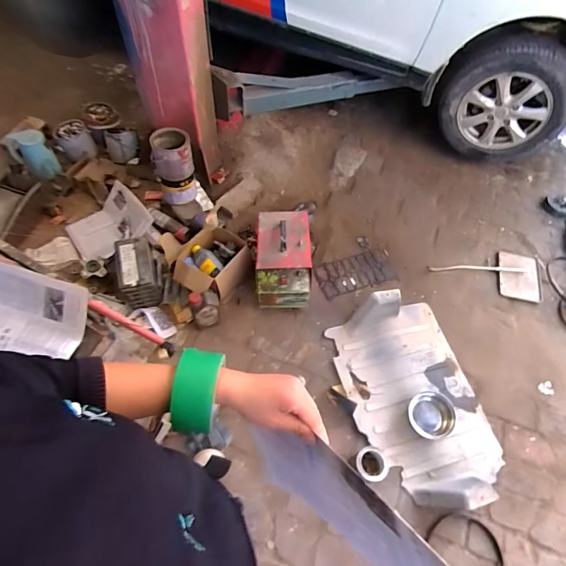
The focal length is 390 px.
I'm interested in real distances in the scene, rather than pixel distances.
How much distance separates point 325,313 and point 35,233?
1.34m

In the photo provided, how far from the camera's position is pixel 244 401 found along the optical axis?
474 mm

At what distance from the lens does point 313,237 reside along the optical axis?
1879 millimetres

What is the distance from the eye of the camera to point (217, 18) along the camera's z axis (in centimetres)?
204.1

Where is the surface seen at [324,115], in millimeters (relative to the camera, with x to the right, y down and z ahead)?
(247, -993, 2339)

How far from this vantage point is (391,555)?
408 mm

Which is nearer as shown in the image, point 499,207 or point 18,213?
point 18,213

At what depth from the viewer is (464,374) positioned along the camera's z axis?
1592mm

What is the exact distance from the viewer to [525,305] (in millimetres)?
1744

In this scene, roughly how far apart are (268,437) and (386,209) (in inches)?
65.11

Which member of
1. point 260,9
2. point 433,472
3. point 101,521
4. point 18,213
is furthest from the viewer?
point 260,9

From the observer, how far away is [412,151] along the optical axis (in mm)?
2214

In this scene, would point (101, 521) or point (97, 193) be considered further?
point (97, 193)

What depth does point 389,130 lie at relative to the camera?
2241 mm

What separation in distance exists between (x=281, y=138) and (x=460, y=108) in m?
0.91

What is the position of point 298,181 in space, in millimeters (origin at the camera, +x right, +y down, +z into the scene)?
(81, -522, 2023)

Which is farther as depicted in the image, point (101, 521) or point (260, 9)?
point (260, 9)

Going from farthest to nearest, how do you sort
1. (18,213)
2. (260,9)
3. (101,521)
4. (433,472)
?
(260,9)
(18,213)
(433,472)
(101,521)

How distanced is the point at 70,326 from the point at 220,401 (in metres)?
0.44

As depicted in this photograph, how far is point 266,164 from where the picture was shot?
216.0 cm

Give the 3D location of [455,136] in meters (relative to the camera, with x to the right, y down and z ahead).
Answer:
(0.912, -0.773, 2.083)

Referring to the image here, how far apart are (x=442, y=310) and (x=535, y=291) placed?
440mm

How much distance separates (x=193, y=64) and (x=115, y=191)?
2.190 ft
